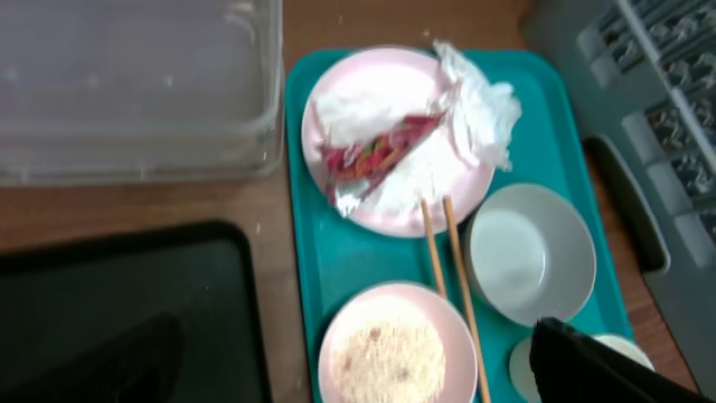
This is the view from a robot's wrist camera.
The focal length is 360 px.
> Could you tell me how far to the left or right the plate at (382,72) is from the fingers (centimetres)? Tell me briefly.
2 centimetres right or so.
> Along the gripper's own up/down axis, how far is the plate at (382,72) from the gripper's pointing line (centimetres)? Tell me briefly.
Estimate: 3 centimetres up.
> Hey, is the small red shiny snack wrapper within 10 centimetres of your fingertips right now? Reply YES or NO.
NO
